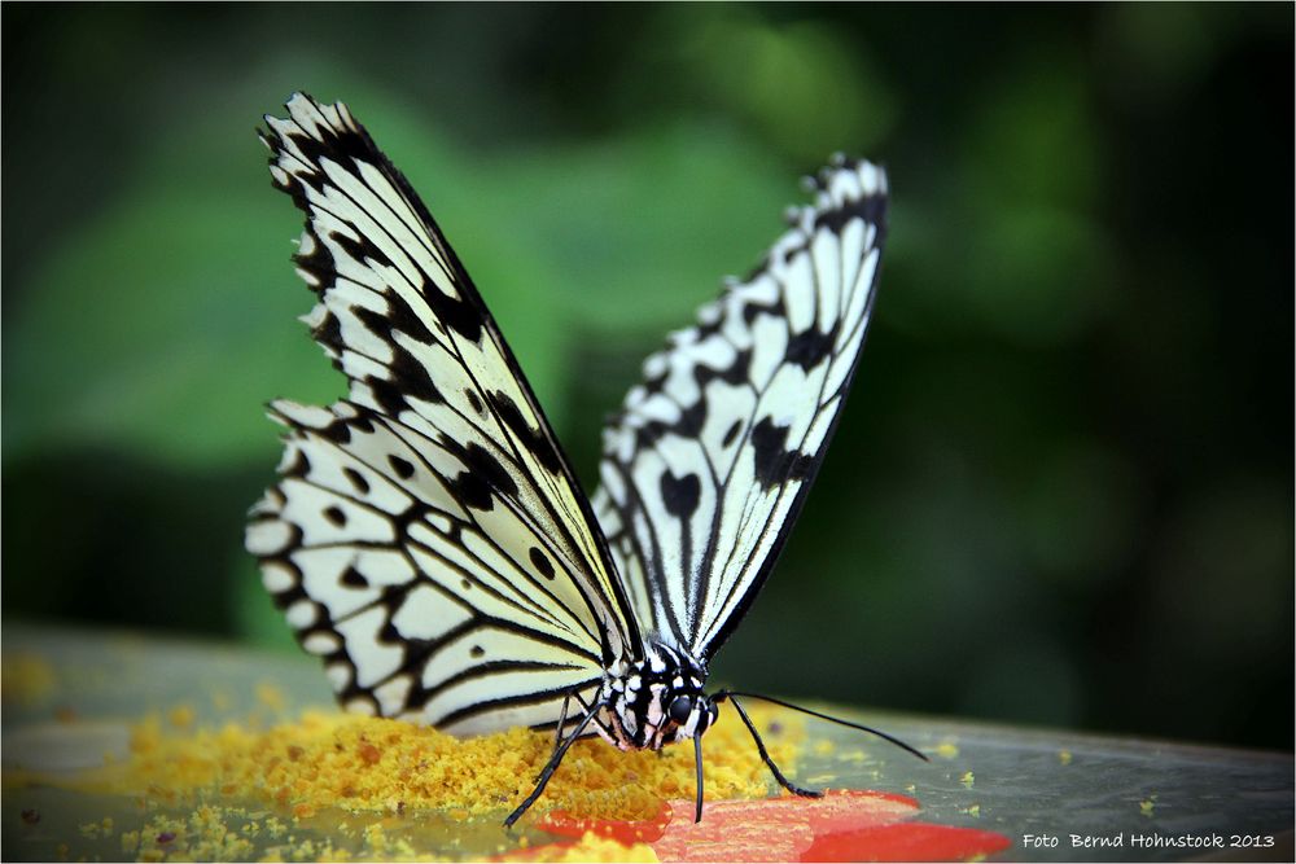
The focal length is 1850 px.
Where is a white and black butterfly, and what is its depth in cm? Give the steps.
Position in the image: (495, 498)
Opposite edges: (267, 492), (827, 441)
Size in the image = √((827 - 267)² + (492 - 441)²) = 562 px
True size ≈ 5.7 cm
Distance = focal length · true size / size in the image = 1850 · 5.7 / 562 = 18.8 cm
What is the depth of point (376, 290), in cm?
17.2
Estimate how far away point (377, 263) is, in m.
0.17
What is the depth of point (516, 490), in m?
0.18
